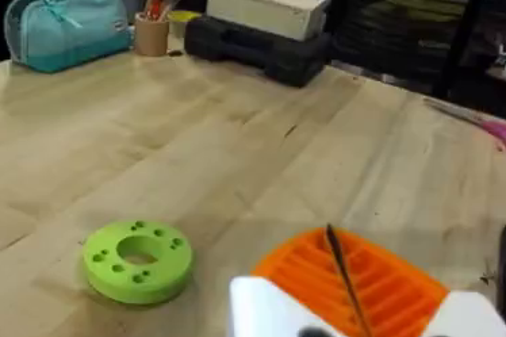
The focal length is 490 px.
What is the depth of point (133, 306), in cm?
38.1
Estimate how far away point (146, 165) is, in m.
0.558
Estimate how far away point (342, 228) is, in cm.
51.4
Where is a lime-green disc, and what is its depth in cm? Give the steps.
Position in the image: (138, 256)
Opposite edges: (84, 262), (191, 262)
Size in the image = 191 - 84 = 107 px
Real size ≈ 8.5 cm
Depth = focal length * real size / size in the image = 490 * 8.5 / 107 = 38.9 cm
